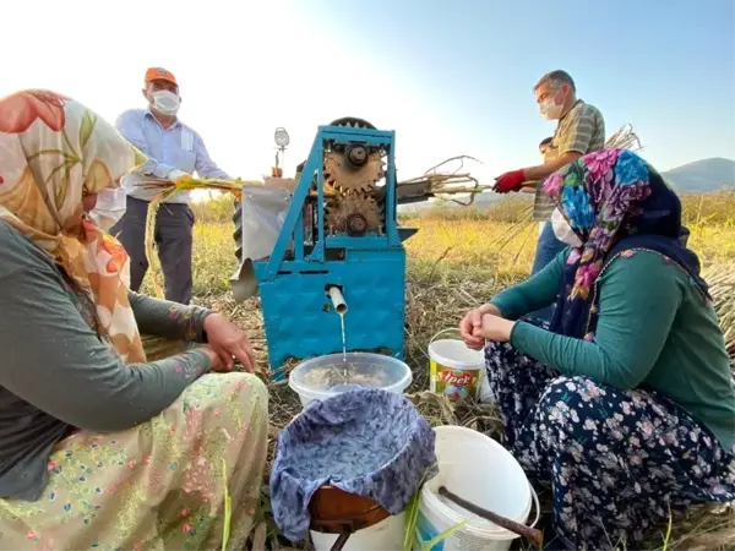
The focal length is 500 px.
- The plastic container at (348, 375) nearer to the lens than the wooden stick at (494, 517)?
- Nope.
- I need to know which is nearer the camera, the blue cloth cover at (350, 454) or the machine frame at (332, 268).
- The blue cloth cover.
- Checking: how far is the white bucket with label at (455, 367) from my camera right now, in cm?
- 188.9 centimetres.
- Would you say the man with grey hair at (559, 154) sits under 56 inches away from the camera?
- Nope.
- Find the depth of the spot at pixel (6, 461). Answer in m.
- 1.058 metres.
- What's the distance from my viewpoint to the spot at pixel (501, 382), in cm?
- 164.3 centimetres.
